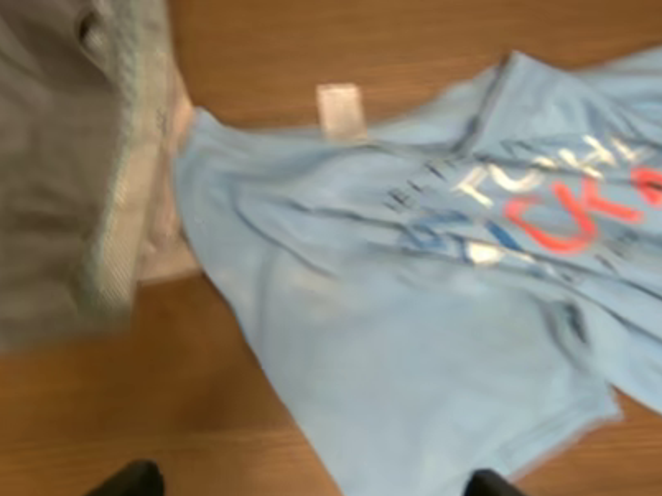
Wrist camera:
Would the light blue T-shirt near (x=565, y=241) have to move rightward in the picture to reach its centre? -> No.
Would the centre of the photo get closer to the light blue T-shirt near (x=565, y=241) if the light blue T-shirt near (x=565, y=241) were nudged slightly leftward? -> Yes.
